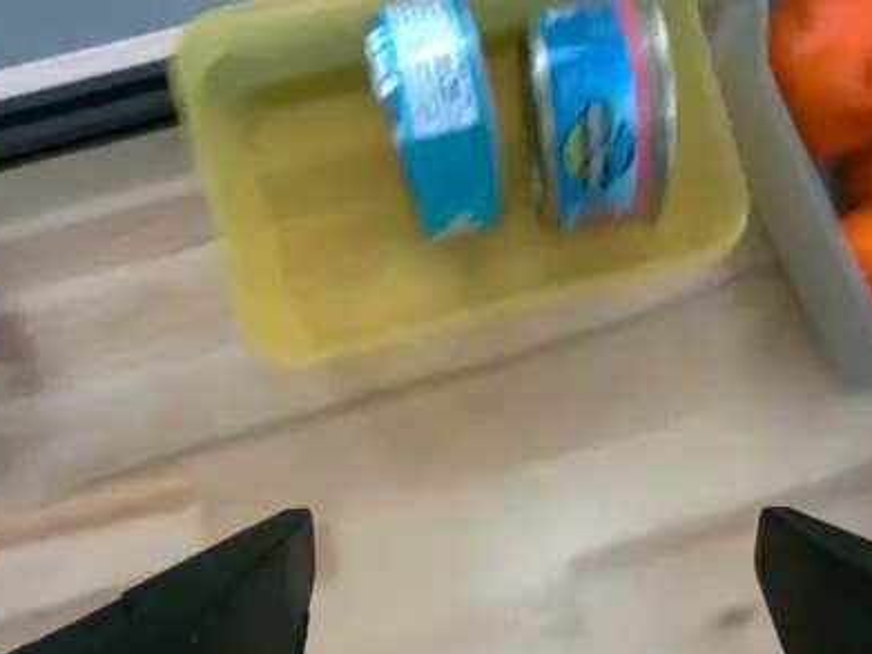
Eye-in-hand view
If a sheet were pulled sideways across the picture so it covered the blue-labelled can at (420, 43) before the tuna can at (598, 92), which side would it come from, right or left?
Answer:
left
A guess about which side of the tuna can at (598, 92) the blue-labelled can at (420, 43) is on turned out correct. Which side was guessed, right or left?
Answer:
left
